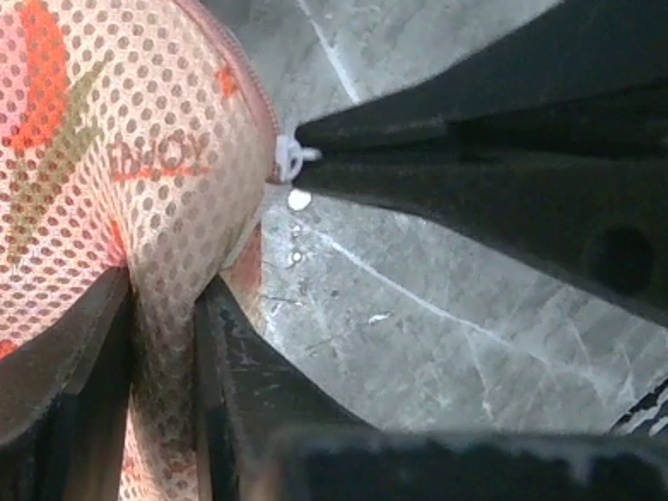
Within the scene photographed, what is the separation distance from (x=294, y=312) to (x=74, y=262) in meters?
0.092

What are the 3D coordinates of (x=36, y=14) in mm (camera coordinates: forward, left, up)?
(129, 56, 45)

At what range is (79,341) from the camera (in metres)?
0.098

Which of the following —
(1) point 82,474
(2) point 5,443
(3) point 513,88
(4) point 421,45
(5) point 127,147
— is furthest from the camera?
(4) point 421,45

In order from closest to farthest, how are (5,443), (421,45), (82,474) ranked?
(5,443), (82,474), (421,45)

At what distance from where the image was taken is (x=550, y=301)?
24.4 cm

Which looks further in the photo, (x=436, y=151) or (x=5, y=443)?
(x=436, y=151)

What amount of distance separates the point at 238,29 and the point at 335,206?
0.058 meters

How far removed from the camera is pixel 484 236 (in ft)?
0.365

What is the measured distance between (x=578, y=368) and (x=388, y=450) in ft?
0.766

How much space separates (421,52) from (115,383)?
0.133 meters

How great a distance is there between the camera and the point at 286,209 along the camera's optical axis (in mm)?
215

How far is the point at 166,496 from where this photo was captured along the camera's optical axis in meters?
0.139

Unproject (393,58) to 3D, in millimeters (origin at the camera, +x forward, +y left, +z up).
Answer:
(206, -16, 53)

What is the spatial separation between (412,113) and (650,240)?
0.046 metres

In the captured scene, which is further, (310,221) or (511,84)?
(310,221)

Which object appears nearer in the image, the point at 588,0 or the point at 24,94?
the point at 588,0

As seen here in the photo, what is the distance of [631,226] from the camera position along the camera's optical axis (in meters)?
0.089

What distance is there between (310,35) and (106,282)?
10.3cm

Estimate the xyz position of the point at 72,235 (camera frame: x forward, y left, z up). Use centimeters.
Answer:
(14.5, 5.4, 0.3)

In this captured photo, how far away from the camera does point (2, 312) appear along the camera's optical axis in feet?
0.497

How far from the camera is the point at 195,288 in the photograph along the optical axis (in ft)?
0.426

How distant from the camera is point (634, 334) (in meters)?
0.255
